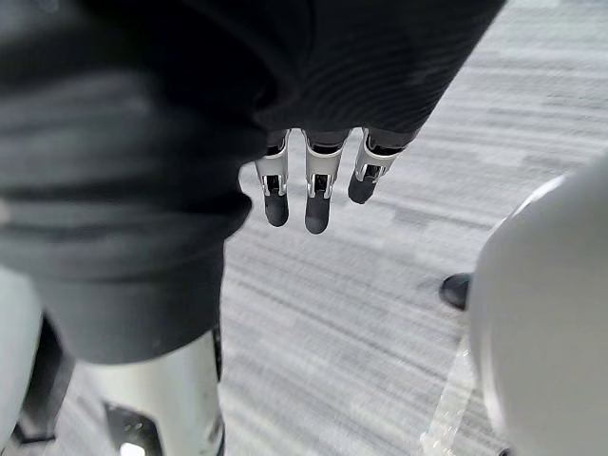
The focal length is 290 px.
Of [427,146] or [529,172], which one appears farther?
[427,146]

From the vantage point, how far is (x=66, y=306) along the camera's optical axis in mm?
51

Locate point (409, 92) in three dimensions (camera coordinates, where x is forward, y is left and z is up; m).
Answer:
(0.070, -0.028, 0.036)

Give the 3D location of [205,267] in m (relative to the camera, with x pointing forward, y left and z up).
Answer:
(0.060, 0.019, -0.006)

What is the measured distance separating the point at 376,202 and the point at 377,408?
1.266 feet

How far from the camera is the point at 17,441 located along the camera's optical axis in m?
0.841

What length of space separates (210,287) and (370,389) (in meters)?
0.555

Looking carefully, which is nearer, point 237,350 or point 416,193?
point 416,193

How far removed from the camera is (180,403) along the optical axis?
0.067 metres

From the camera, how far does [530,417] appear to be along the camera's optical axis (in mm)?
174

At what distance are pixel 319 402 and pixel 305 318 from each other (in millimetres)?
162

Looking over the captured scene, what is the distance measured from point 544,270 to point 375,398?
44.9cm

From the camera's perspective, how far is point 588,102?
0.435 m

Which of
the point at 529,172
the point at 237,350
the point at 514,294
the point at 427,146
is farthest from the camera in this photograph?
the point at 237,350

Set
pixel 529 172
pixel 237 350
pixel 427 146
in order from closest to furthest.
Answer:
pixel 529 172
pixel 427 146
pixel 237 350

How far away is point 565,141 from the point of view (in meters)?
0.443

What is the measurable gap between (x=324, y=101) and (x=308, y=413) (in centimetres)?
63.2

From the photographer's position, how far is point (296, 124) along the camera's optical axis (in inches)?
3.09

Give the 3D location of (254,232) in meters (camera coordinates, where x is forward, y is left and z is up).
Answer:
(0.706, 0.103, 0.018)

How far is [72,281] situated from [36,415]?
1320mm

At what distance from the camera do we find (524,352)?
172 mm

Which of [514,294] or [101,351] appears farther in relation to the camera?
[514,294]

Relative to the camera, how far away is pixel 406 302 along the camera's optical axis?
52.1 centimetres
